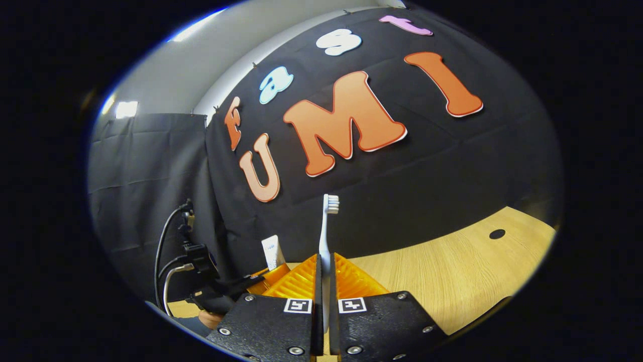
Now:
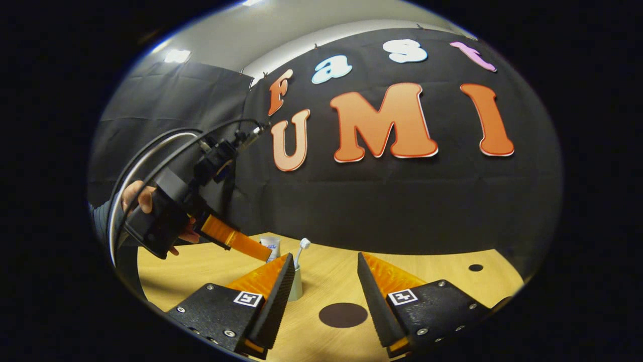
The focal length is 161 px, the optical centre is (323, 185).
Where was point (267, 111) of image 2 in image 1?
[230, 146]
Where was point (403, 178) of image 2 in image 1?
[383, 171]
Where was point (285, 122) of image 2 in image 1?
[249, 153]
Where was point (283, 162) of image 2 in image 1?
[261, 193]
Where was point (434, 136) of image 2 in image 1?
[397, 117]
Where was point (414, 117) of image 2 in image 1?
[370, 106]
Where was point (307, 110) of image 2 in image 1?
[265, 134]
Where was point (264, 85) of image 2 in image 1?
[218, 120]
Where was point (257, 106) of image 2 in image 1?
[219, 144]
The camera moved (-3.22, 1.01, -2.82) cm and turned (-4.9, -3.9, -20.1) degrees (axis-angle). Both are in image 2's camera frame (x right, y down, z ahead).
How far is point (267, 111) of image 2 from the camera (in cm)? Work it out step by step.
Same point in image 1: (230, 146)
Lens distortion: too large to triangulate
Depth ≈ 87.2 cm
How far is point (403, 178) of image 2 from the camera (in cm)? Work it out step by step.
Same point in image 1: (383, 171)
Lens distortion: too large to triangulate
Depth ≈ 46.6 cm
